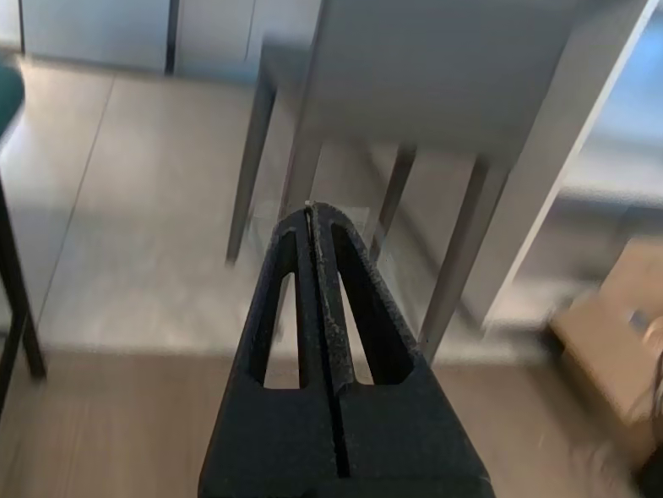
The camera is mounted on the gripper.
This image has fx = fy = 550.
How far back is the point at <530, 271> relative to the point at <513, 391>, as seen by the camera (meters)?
0.20 m

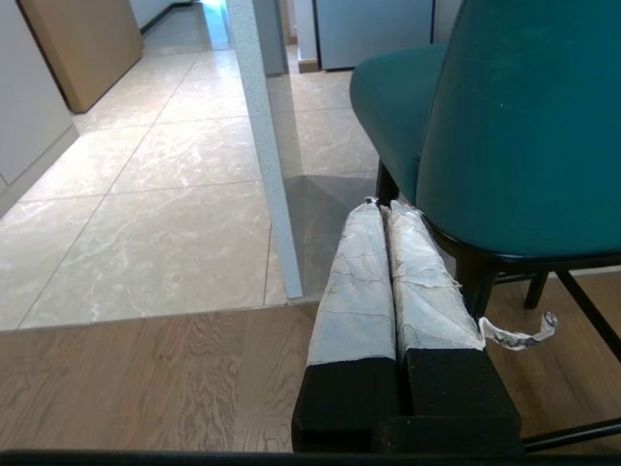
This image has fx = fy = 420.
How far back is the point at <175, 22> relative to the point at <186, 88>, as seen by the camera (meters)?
1.36 m

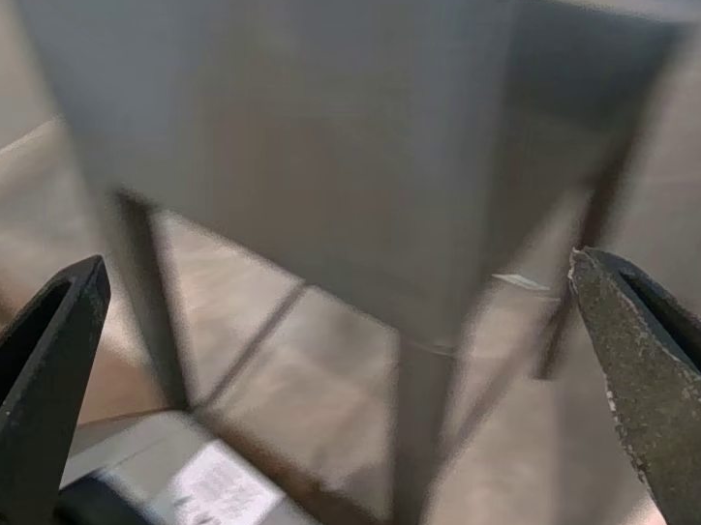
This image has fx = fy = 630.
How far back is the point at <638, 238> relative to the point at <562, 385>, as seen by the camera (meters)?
0.22 m

